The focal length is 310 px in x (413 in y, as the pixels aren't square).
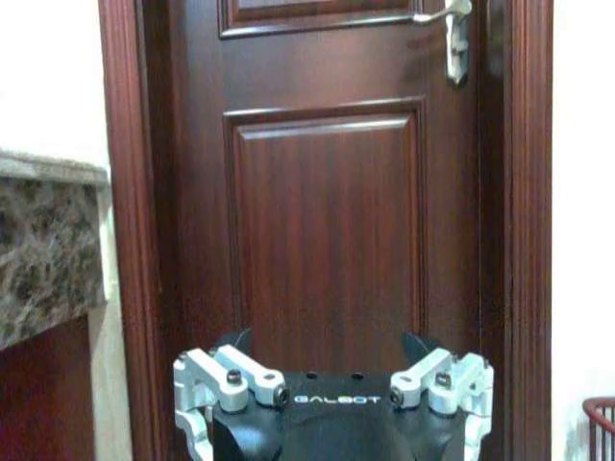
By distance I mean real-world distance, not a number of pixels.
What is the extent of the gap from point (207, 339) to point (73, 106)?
0.424 meters

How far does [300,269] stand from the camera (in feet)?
2.258

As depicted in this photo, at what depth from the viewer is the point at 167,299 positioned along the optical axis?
626 millimetres

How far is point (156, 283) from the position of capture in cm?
58.9

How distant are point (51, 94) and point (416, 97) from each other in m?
0.704

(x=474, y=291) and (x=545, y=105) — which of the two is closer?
(x=545, y=105)

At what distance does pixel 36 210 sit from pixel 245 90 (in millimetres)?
395

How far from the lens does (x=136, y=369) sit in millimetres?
583

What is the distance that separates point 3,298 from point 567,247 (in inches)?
34.69

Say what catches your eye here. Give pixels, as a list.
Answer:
- hamper (601,423)

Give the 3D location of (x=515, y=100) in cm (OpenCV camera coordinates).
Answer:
(36.5, -17.8, 55.6)

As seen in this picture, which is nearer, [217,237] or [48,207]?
[48,207]

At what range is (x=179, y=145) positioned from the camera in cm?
67.6

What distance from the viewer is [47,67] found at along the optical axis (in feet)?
1.866

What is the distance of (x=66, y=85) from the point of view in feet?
1.859

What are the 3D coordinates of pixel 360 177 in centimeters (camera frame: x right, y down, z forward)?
(10.7, -9.1, 67.5)

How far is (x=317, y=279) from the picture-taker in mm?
689

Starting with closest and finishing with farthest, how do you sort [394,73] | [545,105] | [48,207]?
[48,207] → [545,105] → [394,73]
